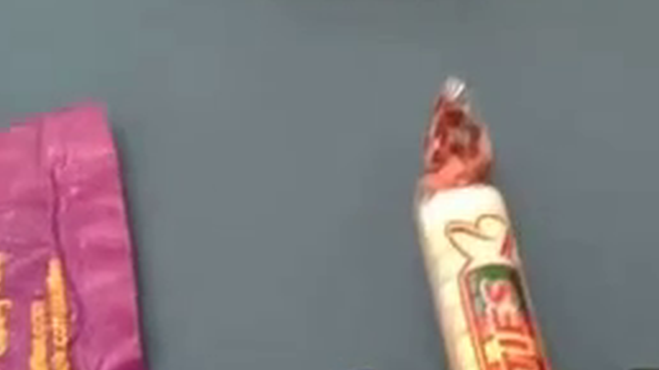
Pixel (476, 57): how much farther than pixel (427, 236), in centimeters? 2.1
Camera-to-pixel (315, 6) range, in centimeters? 14.2
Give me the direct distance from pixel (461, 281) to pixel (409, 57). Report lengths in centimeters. 4.4
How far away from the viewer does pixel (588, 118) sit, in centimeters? 12.2
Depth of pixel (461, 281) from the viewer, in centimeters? 10.4
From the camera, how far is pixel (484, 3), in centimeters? 13.6
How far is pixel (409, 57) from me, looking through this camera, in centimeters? 13.3
